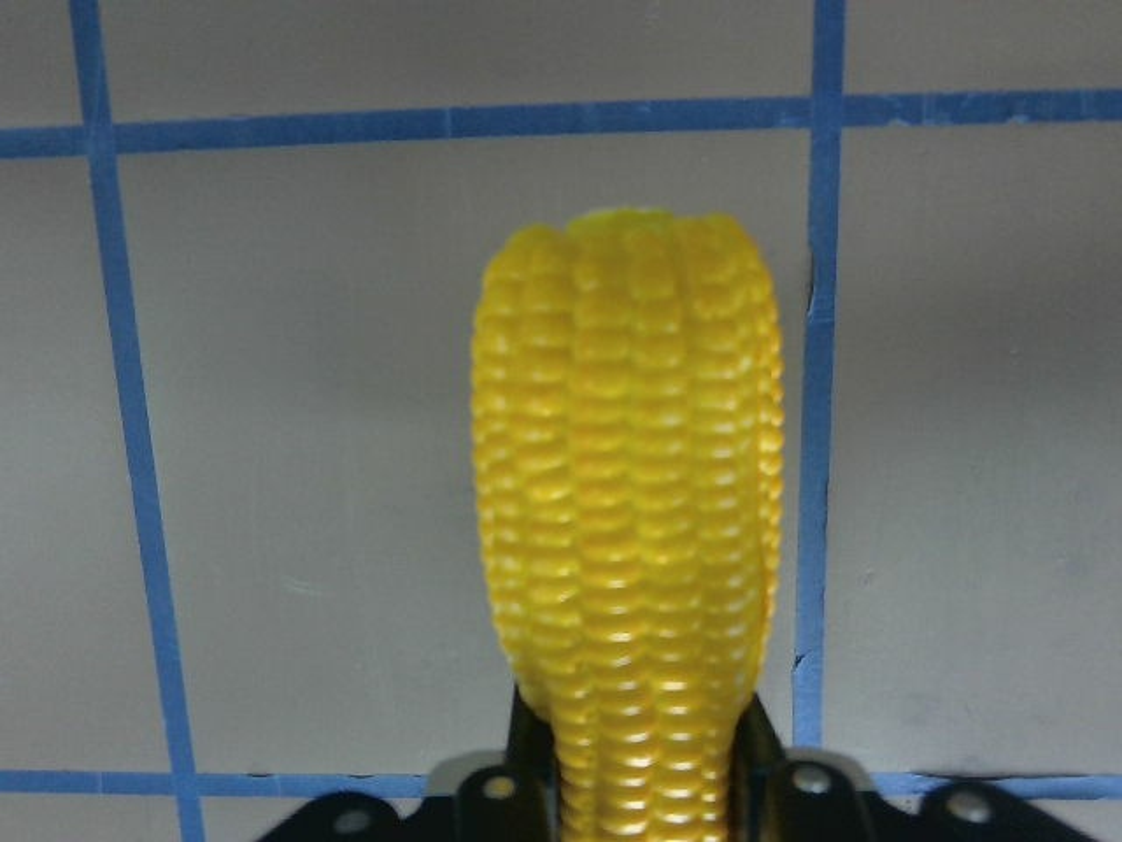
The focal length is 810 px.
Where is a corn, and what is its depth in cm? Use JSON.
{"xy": [628, 363], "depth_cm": 11.8}
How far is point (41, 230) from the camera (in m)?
0.274
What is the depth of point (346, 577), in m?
0.294
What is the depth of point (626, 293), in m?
0.119
